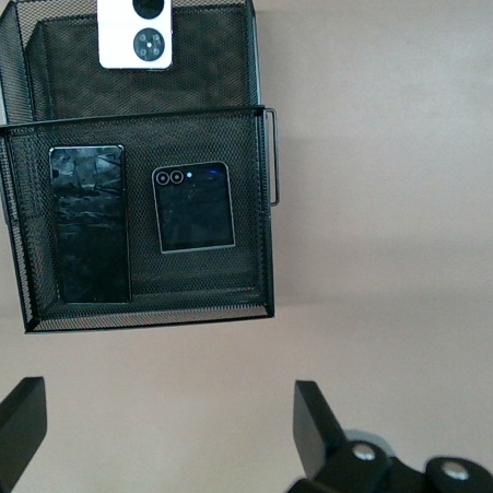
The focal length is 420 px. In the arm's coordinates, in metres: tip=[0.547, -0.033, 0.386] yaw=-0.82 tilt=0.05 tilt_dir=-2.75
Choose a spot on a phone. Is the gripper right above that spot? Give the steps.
Phone: at (87, 174)
Where the gripper would land: (195, 235)
Gap right in the image ≈ -0.098 m
Gap up in the image ≈ 0.081 m
Image right, in the arm's axes = (cos(yaw), sin(yaw)) = (cos(-0.82), sin(-0.82)) = (0.682, -0.731)
Image up, in the arm's axes = (-sin(yaw), cos(yaw)) = (0.731, 0.682)
Move = gap right × image right + gap up × image up = -0.098 × (0.682, -0.731) + 0.081 × (0.731, 0.682) = (-0.008, 0.127) m
New position = tip + move = (0.547, -0.033) + (-0.008, 0.127) = (0.539, 0.094) m
Length of the move = √((-0.008)² + 0.127²) = 0.127 m
Lined up (within 0.02 m)? 0.127 ≥ 0.02, so no
